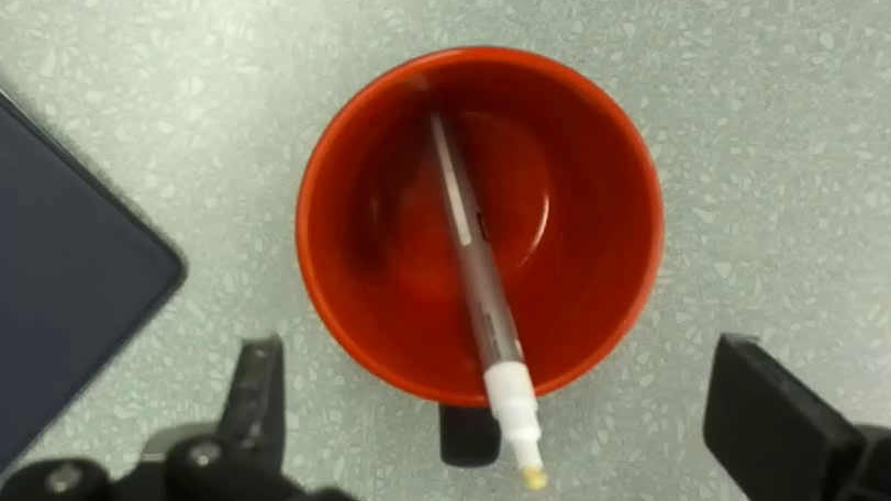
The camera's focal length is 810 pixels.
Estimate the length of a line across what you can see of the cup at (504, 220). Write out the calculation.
Actual span ≈ 9.3 cm
Edge pixels: (298, 257), (660, 193)
Span in the image = sqrt((660 - 298)^2 + (257 - 193)^2) = 368 px
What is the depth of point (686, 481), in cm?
29.1
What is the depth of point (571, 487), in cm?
29.6
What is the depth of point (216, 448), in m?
0.116
